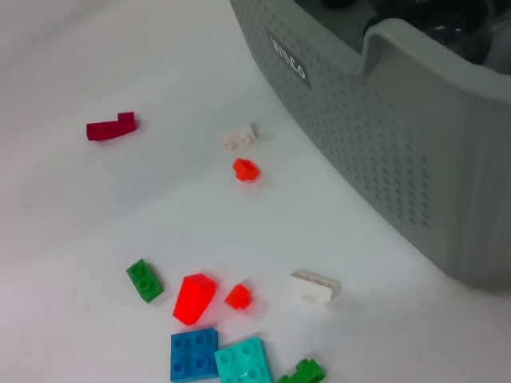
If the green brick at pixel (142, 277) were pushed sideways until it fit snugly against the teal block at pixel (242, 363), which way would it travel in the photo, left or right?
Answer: right
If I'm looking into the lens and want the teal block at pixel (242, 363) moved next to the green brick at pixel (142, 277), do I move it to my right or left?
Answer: right
